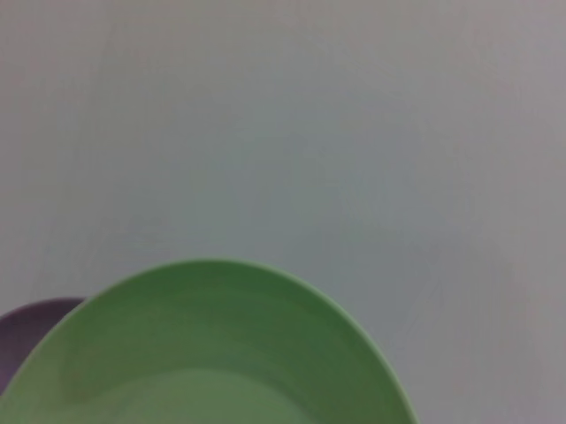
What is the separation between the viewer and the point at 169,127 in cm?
59.6

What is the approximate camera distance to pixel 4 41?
2.057 ft

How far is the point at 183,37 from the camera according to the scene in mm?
612

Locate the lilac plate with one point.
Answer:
(30, 332)

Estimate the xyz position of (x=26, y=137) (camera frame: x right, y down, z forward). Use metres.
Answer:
(-0.295, -0.086, 0.608)

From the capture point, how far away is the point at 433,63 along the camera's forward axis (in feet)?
1.87

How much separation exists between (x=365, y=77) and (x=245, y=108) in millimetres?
135

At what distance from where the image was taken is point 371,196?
559 millimetres

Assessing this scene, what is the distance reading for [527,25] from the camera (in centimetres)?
55.4

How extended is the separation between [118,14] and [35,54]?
0.10 meters

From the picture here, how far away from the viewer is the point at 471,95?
558mm

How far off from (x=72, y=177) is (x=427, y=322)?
409 mm

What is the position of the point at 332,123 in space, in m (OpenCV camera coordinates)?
(0.047, -0.097, 0.576)

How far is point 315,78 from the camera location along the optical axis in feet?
1.92

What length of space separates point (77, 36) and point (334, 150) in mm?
327
